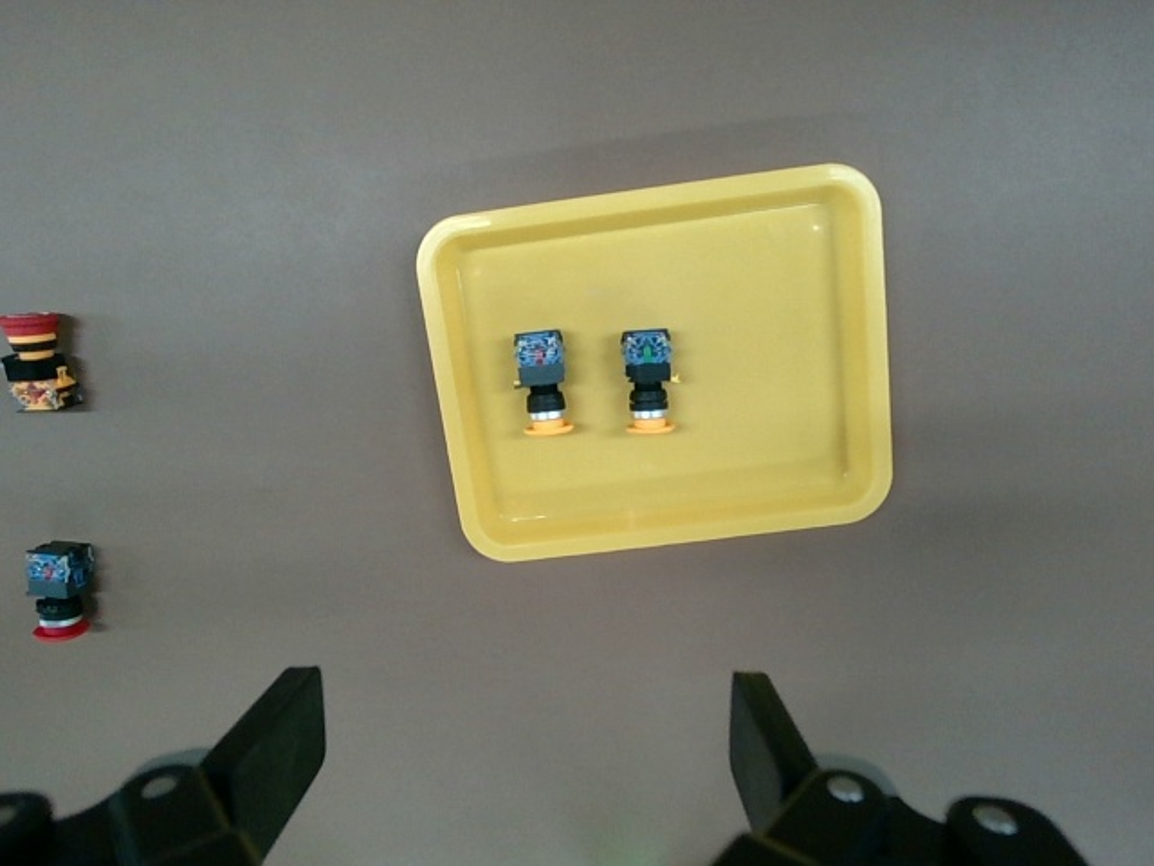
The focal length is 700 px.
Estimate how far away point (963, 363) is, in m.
0.53
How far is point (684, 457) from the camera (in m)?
0.56
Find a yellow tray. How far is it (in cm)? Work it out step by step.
Location: (758, 488)
Endpoints: (439, 393), (888, 337)
Size in the image = √((888 - 439)² + (393 - 337)²) = 452 px
Actual size ≈ 33.5 cm
Depth = focal length × actual size / size in the image = 700 × 33.5 / 452 = 51.9 cm
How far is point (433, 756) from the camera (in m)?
0.62
